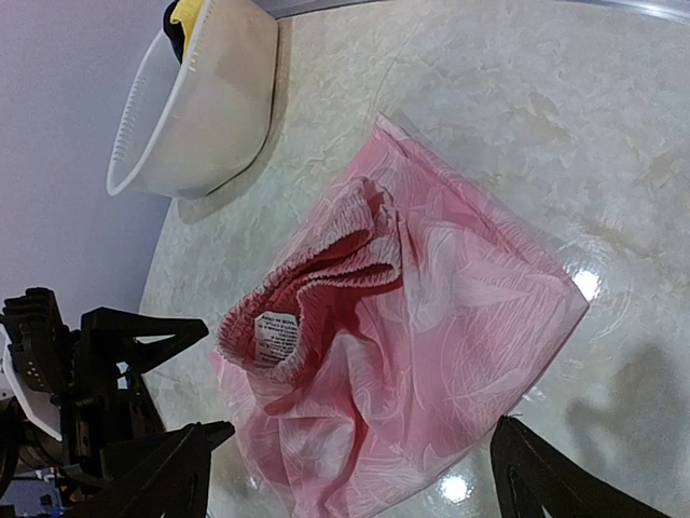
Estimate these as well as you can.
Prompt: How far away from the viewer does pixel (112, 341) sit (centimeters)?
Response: About 21.2 cm

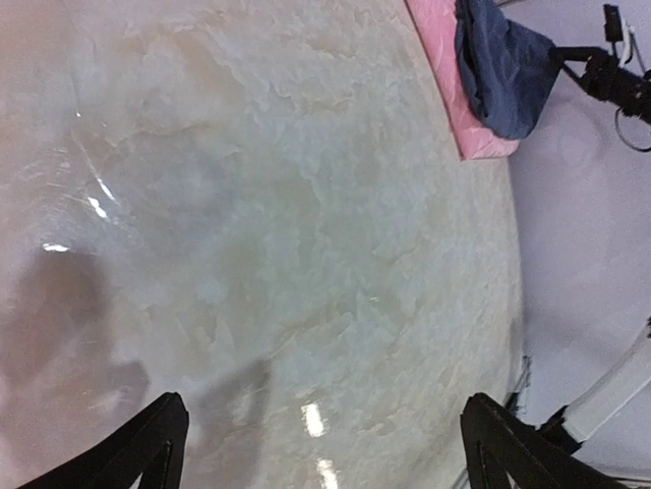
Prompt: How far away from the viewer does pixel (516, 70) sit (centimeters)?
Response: About 41.5 cm

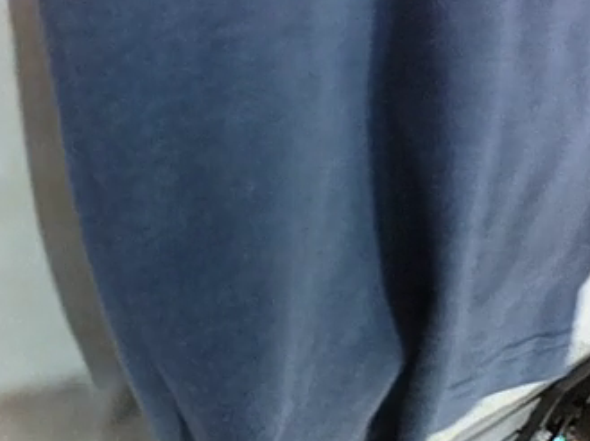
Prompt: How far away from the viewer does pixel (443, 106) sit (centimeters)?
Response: About 11.8 cm

